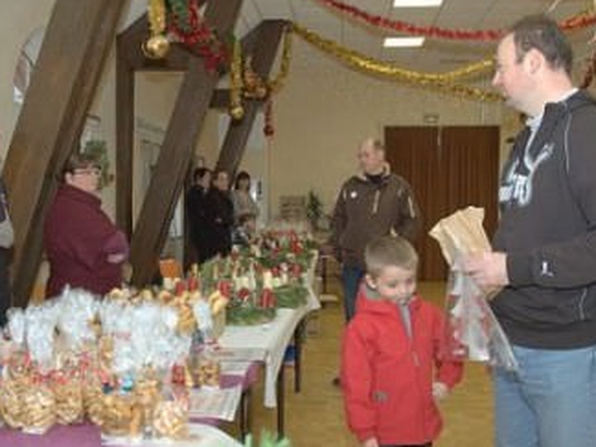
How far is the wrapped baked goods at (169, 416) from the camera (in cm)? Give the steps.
Edge pixels: (169, 399), (169, 439)
Real size ≈ 9.1 cm
Size in pixels = 439 − 399 = 40 px
Focal length ≈ 850 px
Depth = focal length × real size / size in pixels = 850 × 9.1 / 40 = 193.4 cm
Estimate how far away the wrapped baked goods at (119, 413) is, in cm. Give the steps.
Edge pixels: (121, 391), (121, 435)
Real size ≈ 10.0 cm
Size in pixels = 435 − 391 = 44 px
Depth = focal length × real size / size in pixels = 850 × 10.0 / 44 = 193.2 cm
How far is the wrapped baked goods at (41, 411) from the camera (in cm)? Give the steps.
Edge pixels: (37, 382), (37, 434)
Real size ≈ 11.8 cm
Size in pixels = 434 − 382 = 52 px
Depth = focal length × real size / size in pixels = 850 × 11.8 / 52 = 192.9 cm
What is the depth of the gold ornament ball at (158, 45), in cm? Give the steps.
Edge pixels: (142, 46), (169, 46)
Real size ≈ 14.3 cm
Size in pixels = 169 − 142 = 27 px
Depth = focal length × real size / size in pixels = 850 × 14.3 / 27 = 450.2 cm
